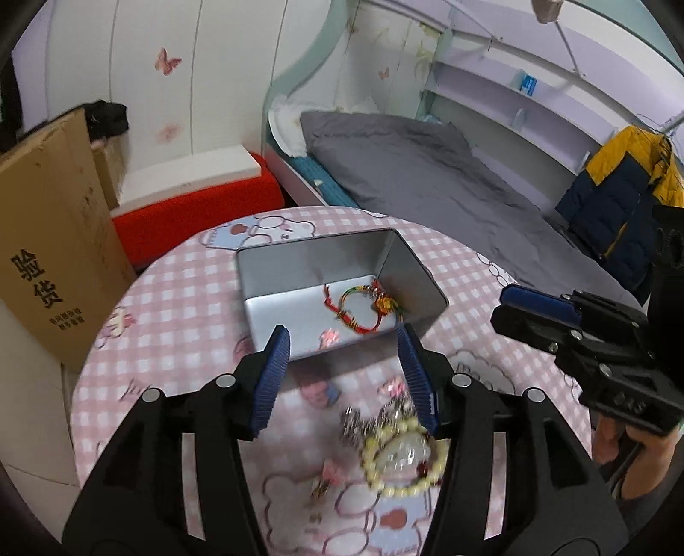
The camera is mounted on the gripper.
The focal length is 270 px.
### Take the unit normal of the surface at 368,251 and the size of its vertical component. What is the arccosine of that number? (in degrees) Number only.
87

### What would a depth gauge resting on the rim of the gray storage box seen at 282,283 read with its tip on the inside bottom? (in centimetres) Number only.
6.3

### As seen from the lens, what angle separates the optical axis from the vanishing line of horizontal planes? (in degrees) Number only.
48

